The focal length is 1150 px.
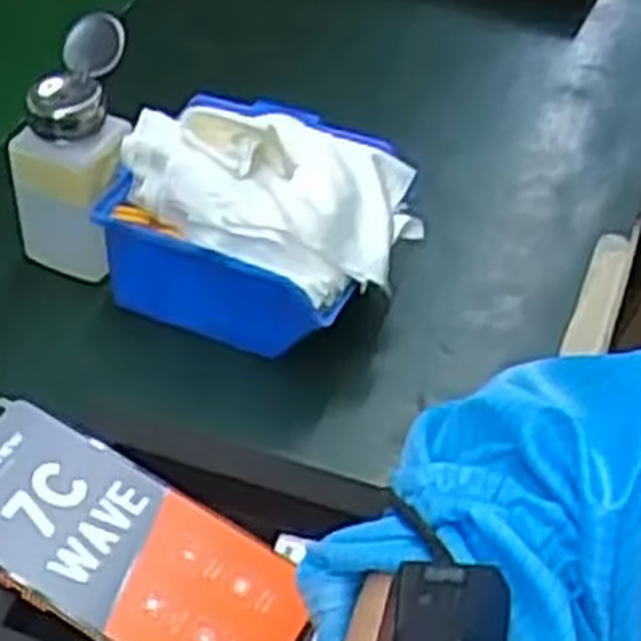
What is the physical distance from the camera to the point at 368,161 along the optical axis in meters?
0.60

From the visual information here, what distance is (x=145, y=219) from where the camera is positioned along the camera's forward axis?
22.03 inches

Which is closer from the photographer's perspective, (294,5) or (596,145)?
(596,145)

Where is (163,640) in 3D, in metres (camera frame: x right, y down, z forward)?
(-0.061, 0.124, 0.437)

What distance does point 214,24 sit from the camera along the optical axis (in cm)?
84.2

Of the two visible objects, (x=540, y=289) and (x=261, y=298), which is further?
(x=540, y=289)

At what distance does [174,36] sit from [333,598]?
55.3 centimetres

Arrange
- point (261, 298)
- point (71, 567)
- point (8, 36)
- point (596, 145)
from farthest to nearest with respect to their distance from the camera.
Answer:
point (8, 36)
point (596, 145)
point (261, 298)
point (71, 567)

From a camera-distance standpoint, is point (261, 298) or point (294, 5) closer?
point (261, 298)

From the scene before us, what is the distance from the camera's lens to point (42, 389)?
556 mm

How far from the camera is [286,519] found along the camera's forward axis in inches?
19.38

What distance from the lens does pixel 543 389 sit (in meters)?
0.42

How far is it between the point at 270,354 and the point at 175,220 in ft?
0.28

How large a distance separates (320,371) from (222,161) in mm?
120

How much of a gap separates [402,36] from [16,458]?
1.462 feet

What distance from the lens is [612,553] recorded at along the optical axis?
35.4 centimetres

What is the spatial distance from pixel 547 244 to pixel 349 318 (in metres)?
0.13

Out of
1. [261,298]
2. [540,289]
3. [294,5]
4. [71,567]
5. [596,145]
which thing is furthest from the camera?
[294,5]

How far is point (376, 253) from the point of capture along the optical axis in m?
0.56

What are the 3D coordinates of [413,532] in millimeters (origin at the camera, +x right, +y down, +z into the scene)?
(29, 67, 367)

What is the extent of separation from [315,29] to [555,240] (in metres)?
0.28

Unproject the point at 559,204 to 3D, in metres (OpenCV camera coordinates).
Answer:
(0.134, -0.065, 0.669)

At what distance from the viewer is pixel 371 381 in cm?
57.9
